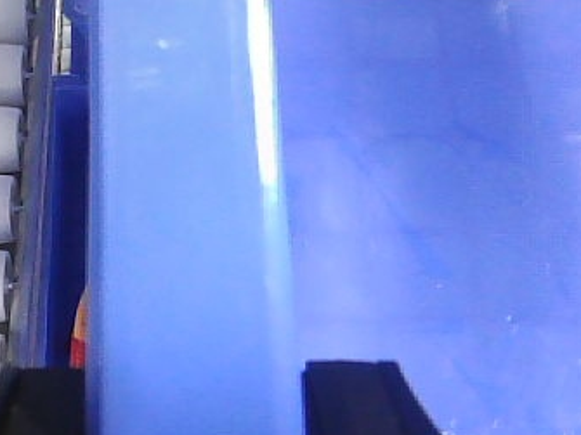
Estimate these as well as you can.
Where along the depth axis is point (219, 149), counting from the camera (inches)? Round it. 3 inches
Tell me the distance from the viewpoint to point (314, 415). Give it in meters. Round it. 0.09 meters
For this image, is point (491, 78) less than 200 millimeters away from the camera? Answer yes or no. no
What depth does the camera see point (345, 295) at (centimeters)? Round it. 28 centimeters
